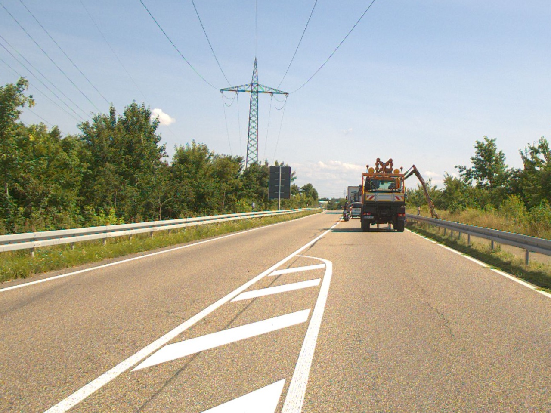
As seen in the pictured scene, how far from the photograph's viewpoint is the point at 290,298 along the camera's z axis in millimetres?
10861

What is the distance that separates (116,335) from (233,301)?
109 inches

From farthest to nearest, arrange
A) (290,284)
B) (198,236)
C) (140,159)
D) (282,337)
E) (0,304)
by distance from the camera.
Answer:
(140,159)
(198,236)
(290,284)
(0,304)
(282,337)

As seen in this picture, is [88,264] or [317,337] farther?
[88,264]

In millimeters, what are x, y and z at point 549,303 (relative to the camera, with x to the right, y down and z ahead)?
(4160, 1414, 10290)

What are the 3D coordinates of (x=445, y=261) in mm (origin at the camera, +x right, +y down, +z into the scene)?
(4401, 1363, 17735)

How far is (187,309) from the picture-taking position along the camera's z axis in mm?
9927

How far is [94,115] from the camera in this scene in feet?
137

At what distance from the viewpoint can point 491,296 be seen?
11.2m

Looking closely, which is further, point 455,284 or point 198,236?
point 198,236

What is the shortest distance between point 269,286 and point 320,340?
15.5 feet

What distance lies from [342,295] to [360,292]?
56cm

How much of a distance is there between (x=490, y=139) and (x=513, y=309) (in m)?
48.0

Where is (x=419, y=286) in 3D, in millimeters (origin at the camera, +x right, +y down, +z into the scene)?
(2586, 1377, 12411)

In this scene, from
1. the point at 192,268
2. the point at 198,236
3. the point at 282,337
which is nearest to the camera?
the point at 282,337

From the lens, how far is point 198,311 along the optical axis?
31.8 feet

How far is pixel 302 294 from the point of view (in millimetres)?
11448

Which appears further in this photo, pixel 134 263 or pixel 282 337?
pixel 134 263

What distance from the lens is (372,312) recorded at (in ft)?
31.5

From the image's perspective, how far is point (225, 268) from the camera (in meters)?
15.9

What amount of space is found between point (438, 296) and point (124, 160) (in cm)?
3554

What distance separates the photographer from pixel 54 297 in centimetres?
1105

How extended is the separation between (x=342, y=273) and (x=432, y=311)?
5.23 m
